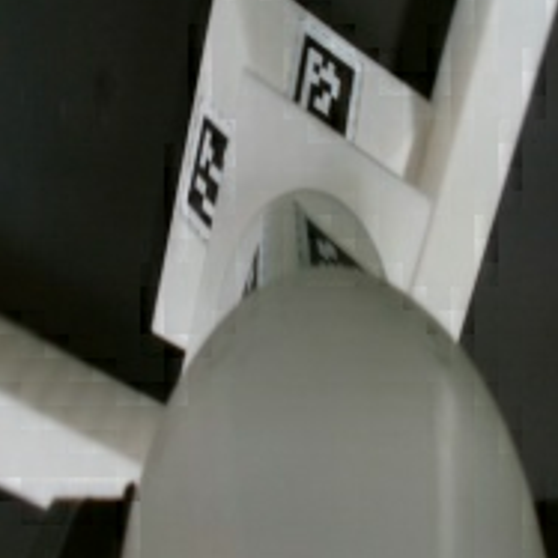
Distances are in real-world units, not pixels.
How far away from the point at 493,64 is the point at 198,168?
10.3cm

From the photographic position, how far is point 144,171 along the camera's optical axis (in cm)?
18.3

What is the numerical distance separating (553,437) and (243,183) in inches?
6.62

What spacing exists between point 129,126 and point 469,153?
0.123m

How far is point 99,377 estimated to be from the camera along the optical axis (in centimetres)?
18.4

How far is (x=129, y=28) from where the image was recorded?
17.5 centimetres

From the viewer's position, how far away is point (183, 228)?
0.178m

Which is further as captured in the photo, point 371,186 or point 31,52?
point 31,52

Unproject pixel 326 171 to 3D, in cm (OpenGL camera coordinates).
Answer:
(1.3, 1.6, -12.6)

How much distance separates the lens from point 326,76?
167mm

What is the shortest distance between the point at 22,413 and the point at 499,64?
17.2 centimetres

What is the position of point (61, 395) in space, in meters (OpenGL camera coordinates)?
(-0.077, -0.023, -0.168)

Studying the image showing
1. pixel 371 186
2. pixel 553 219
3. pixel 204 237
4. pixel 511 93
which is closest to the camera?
pixel 371 186

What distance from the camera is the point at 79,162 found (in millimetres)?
182

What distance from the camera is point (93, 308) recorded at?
19.2 centimetres

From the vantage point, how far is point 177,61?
0.581ft

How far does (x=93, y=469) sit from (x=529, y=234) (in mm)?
178

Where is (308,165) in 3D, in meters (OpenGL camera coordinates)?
(0.008, 0.017, -0.126)

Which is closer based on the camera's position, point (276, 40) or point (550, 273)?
point (276, 40)

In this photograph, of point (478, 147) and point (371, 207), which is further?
point (478, 147)

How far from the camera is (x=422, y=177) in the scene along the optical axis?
0.576ft

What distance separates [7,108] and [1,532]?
0.104 meters

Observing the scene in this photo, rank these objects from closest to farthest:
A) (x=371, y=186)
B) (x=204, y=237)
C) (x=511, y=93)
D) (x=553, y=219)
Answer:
(x=371, y=186), (x=511, y=93), (x=204, y=237), (x=553, y=219)
